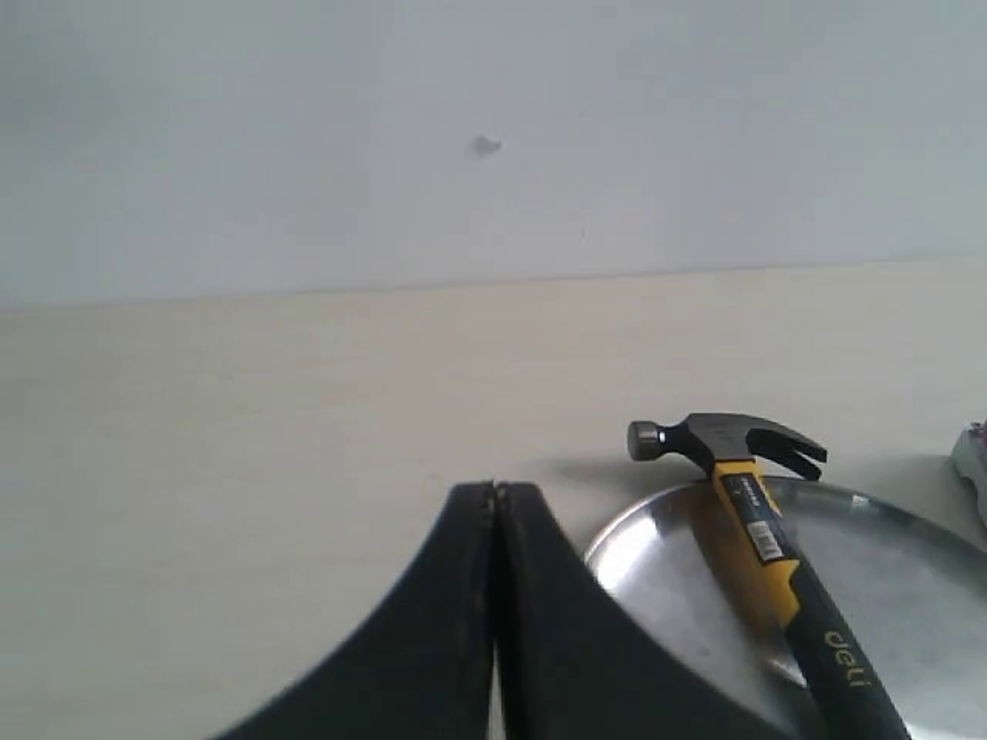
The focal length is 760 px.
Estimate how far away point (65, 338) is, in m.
0.568
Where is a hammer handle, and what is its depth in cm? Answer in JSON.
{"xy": [858, 709], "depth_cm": 31.4}
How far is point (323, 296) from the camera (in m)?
0.635
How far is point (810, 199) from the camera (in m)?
0.677
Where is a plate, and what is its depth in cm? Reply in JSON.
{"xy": [906, 581], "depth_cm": 40.9}
